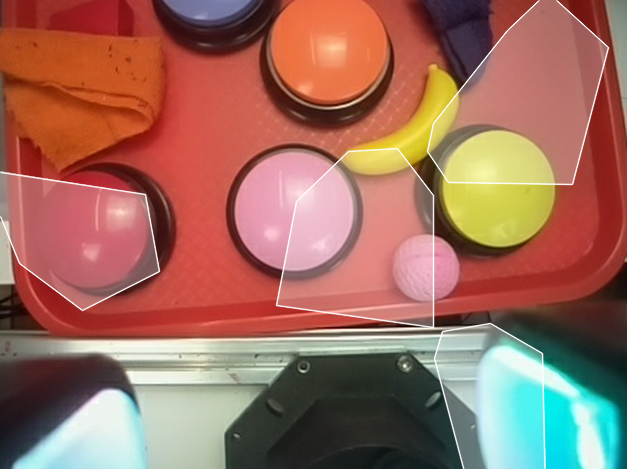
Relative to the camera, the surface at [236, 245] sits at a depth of 295 mm.
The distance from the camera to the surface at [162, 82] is 294 mm.
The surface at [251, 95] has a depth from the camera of 311 mm.
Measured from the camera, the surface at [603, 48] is 301 mm away.
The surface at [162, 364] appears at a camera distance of 297 mm.
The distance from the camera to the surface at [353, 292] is 306 mm.
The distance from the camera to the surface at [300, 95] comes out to 286 mm.
